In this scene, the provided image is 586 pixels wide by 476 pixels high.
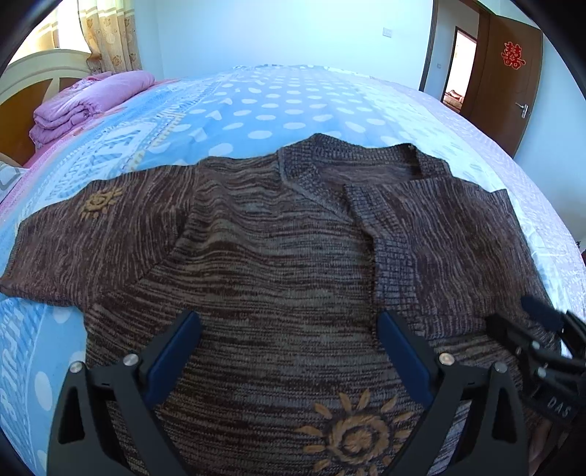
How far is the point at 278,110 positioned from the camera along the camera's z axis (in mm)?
326

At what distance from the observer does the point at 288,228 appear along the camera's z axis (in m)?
0.145

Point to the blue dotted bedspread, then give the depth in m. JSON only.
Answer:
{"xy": [278, 106], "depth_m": 0.338}

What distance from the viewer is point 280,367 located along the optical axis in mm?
95

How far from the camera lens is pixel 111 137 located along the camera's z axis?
285mm

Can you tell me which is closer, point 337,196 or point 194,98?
point 337,196

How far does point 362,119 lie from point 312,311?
32.3cm

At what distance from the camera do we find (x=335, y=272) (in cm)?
12.6

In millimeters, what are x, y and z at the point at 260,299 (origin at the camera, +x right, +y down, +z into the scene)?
(-13, 26, 115)

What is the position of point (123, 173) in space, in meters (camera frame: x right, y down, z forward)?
(-0.189, -0.089, 0.200)

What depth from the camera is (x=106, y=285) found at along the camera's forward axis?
0.111m

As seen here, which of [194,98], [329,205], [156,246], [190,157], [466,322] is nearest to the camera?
[466,322]

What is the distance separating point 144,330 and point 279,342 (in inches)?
2.99

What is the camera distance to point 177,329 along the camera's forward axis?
0.084m

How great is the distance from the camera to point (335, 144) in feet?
0.677

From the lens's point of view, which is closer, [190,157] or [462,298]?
[462,298]

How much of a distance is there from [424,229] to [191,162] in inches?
9.02

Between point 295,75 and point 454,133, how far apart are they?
1.723 feet
